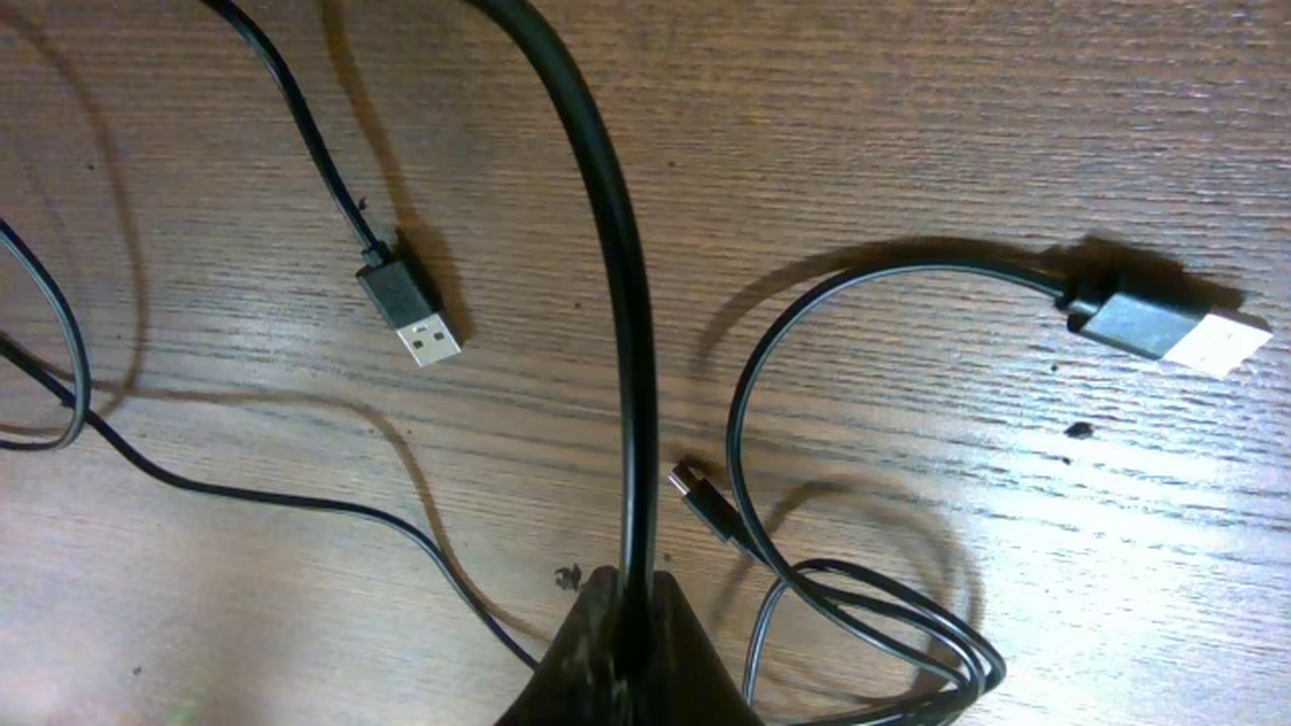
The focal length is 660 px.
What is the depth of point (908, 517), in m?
0.168
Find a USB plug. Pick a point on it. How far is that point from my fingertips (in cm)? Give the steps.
Where the fingertips would meet: pixel (638, 601), depth: about 9.5 cm
USB plug: pixel (400, 291), depth: about 15.9 cm
Ahead = object depth - fingertip depth = 15.9 - 9.5 = 6.4 cm
Right of the fingertips: about -5.8 cm
Down from the fingertips: about -5.2 cm
Distance = sqrt(ahead^2 + right^2 + down^2) = sqrt(6.4^2 + (-5.8)^2 + (-5.2)^2) = 10.1 cm
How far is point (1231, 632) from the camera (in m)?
0.164
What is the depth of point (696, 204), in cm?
13.8
